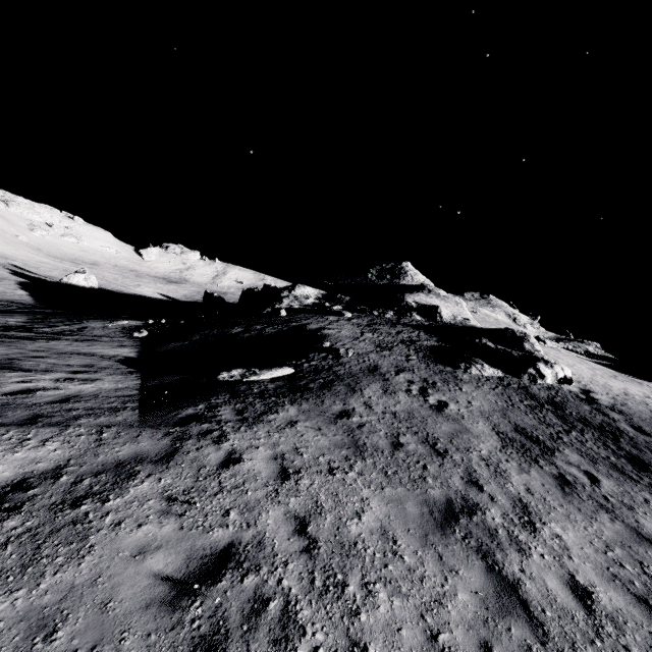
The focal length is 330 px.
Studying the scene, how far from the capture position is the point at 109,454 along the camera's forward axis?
5.79 meters

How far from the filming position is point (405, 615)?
152 inches

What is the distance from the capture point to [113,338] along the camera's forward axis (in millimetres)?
17266

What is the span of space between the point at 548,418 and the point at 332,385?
843cm

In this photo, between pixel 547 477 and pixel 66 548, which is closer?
pixel 66 548

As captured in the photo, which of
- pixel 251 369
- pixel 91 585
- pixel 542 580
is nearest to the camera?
pixel 91 585

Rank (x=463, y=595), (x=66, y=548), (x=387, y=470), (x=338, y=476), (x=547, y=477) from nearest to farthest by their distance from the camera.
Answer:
(x=66, y=548) → (x=463, y=595) → (x=338, y=476) → (x=387, y=470) → (x=547, y=477)

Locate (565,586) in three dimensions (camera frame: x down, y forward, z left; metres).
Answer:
(3.80, 4.75, -3.50)

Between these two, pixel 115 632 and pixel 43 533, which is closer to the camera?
pixel 115 632

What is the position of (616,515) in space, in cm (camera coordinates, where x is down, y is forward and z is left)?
(403, 691, -617)

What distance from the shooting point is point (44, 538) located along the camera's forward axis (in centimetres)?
398

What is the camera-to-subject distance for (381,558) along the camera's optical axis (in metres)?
4.63

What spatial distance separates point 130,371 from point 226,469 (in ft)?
27.0

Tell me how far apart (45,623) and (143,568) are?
2.87ft

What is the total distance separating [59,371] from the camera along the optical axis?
32.8ft

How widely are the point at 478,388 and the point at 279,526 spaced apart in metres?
12.3

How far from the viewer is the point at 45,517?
430cm

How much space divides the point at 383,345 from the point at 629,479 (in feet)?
39.9

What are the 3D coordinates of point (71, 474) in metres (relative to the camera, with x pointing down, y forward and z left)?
(2.35, 5.16, 4.03)

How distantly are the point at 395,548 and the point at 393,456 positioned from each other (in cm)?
285

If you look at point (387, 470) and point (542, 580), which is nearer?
point (542, 580)

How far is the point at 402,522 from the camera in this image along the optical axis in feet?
18.1

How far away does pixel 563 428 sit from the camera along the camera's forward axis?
1171cm
